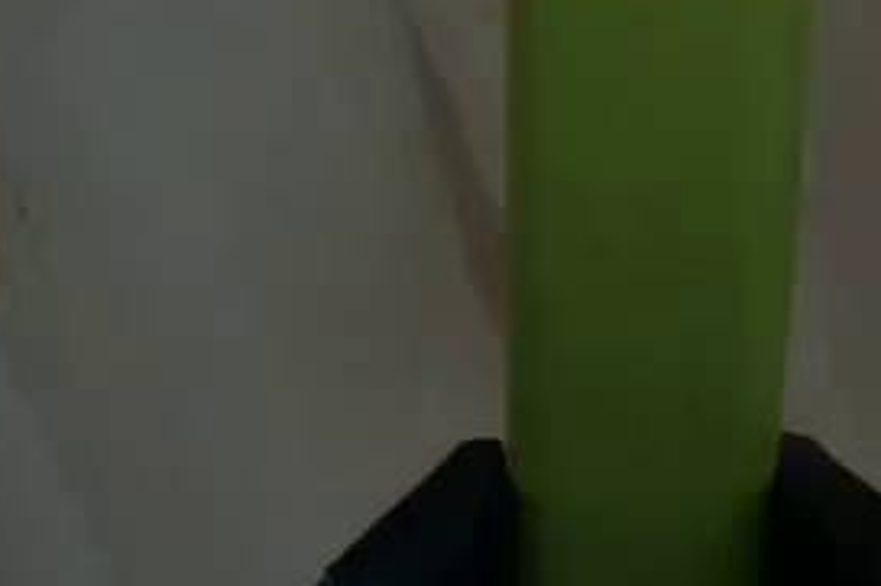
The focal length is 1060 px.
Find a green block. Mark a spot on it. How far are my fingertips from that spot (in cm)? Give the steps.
Where the fingertips would meet: at (636, 481), depth ~ 10.9 cm
Green block: at (659, 331), depth ~ 8.9 cm
Ahead = object depth - fingertip depth = 8.9 - 10.9 = -2.0 cm
Right of the fingertips ~ 0.0 cm
Down from the fingertips ~ -1.6 cm
Distance = sqrt(ahead**2 + right**2 + down**2) = sqrt((-2.0)**2 + 0.0**2 + (-1.6)**2) = 2.6 cm
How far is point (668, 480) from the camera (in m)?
0.091
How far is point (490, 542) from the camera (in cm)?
8.3
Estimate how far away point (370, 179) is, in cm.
18.6
